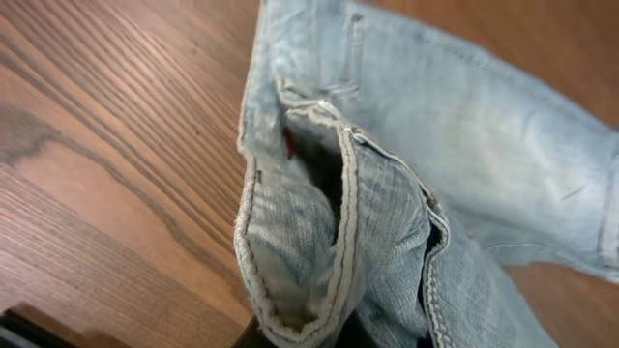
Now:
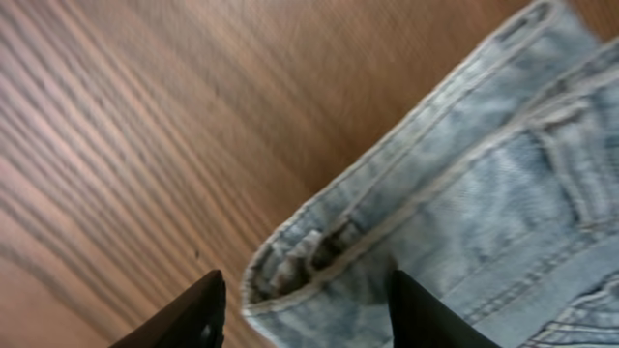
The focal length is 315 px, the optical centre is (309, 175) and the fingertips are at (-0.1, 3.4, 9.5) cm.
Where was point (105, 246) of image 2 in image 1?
[143, 136]
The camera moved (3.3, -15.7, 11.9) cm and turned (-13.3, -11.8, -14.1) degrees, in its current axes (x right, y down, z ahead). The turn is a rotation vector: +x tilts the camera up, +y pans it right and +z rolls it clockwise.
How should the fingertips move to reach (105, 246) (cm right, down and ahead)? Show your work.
In image 1: (143, 136)
Lens distortion: small
Without the rotation = (143, 136) rotated by (13.3, 11.8, 14.1) degrees = (233, 33)
Shift in y = 33 - 246 = -213 px
Pixels from centre = 33 - 175 = -142 px
Depth = (focal length × move down - pixels from centre × move ahead) / shift = (315 × (-15.7) - (-142) × 11.9) / (-213) = (-4945.5 - (-1689.8)) / (-213) = -3255.7 / (-213) = 15.3 cm
Right of the camera = (x - centre x) × depth / focal length = (105 - 309) × 15.3 / 315 = -9.9 cm
Down from the camera = (y - centre y) × depth / focal length = (246 - 175) × 15.3 / 315 = 3.4 cm
Offset = (right, down, depth) - fingertips = (-9.9, 3.4, 15.3) - (-0.1, 3.4, 9.5) = (-9.8, 0.0, 5.8) cm
Between the fingers? no
